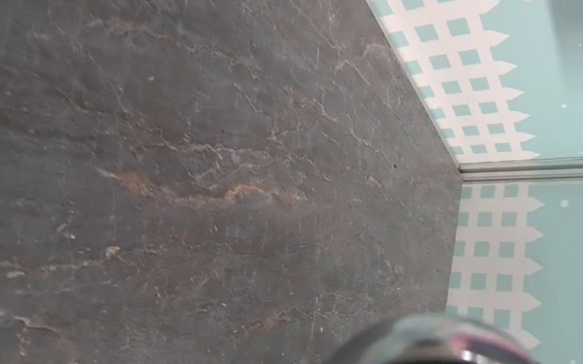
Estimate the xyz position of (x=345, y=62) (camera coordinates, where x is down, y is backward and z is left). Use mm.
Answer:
(-131, -503, -64)

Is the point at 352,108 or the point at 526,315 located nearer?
the point at 352,108

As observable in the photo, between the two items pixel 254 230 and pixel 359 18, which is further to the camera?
pixel 359 18

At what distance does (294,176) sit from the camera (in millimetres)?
436

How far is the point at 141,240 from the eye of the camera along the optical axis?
32.3 centimetres

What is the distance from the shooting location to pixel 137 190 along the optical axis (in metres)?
0.32

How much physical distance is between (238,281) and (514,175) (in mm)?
643

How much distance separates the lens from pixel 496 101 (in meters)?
0.68

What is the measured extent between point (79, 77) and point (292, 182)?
0.19 meters

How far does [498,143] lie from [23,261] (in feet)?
2.38

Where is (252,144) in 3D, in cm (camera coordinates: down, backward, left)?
(-3.2, -39.6, 2.8)

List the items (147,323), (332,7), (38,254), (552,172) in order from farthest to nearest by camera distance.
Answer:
(552,172), (332,7), (147,323), (38,254)

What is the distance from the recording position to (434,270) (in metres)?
0.70

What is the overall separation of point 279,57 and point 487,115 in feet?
1.51

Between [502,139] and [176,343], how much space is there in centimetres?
64.8

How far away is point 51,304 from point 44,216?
4.4cm

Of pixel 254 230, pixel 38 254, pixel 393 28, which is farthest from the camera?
pixel 393 28

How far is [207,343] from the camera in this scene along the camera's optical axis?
14.26 inches

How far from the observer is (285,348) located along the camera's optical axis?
0.42m

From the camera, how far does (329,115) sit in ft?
1.58

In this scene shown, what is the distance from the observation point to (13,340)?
0.904 feet

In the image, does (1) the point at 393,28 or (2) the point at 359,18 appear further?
(1) the point at 393,28

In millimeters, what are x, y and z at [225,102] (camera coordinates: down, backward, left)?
(-61, -373, 47)
